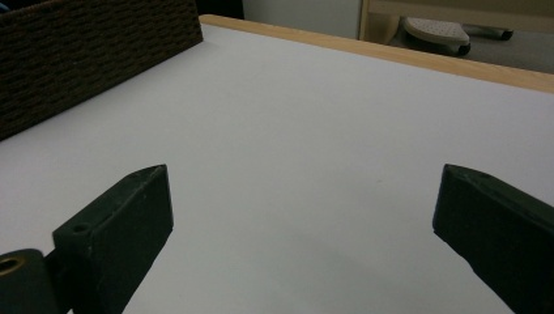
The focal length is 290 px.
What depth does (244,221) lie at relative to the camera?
9.17 inches

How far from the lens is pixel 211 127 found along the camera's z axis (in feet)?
1.088

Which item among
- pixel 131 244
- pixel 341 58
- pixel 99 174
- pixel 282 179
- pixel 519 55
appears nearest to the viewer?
pixel 131 244

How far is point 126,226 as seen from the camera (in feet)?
0.224

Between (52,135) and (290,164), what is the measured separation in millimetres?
304

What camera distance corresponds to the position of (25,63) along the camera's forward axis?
34.1 cm

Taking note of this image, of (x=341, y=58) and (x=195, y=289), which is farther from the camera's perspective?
(x=341, y=58)

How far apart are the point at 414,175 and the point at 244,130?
179mm

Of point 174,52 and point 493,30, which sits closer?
point 174,52

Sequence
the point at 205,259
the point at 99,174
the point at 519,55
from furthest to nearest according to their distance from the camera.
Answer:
the point at 519,55
the point at 99,174
the point at 205,259

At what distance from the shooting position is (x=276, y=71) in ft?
1.361

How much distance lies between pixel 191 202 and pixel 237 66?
26.1cm

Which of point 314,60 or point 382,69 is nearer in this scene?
point 382,69

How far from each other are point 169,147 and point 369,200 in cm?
21.5

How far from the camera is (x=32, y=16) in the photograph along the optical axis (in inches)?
13.00

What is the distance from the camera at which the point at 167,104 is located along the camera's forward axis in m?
0.380

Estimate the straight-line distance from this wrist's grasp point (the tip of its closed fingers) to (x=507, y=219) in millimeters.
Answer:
65

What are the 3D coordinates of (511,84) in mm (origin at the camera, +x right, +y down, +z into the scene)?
(295, -91, 354)

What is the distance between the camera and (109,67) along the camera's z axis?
0.412 meters

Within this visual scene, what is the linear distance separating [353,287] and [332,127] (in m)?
0.170

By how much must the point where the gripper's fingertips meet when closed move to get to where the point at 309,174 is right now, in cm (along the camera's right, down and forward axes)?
(2.1, 1.0, 15.1)

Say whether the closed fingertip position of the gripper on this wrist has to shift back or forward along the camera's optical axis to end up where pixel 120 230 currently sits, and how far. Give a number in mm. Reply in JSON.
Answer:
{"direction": "back", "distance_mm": 46}

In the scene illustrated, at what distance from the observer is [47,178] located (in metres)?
0.295

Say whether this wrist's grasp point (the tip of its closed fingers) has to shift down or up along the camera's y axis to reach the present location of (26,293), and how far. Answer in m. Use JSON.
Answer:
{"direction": "down", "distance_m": 0.018}

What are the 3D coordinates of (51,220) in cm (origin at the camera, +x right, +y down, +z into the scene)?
(-20.3, 5.8, 25.4)

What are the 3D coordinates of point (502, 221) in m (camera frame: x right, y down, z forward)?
(0.059, 0.017, 0.073)

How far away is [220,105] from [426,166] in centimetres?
24.6
